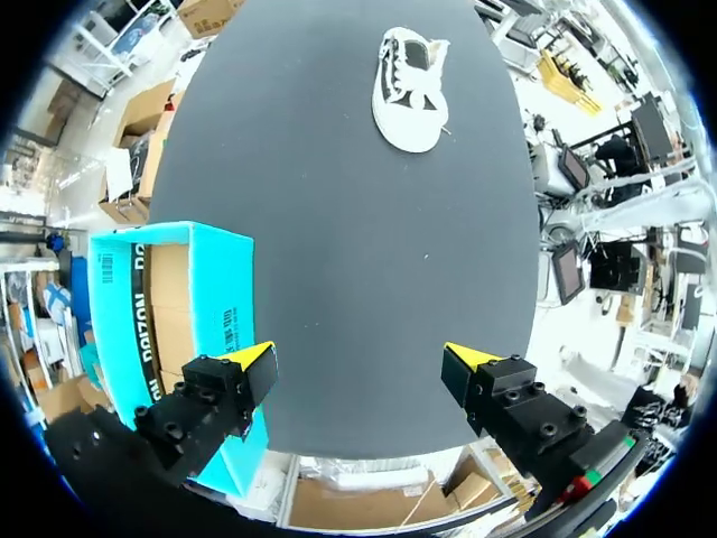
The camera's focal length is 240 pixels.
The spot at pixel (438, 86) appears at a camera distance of 9.5 inches.
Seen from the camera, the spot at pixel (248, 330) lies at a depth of 11.1 inches.
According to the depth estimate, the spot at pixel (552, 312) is 47.2 inches from the camera.
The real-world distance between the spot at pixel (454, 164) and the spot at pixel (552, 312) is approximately 60.6 inches.
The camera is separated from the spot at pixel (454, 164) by 12.6 inches.
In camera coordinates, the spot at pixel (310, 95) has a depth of 11.9 inches.
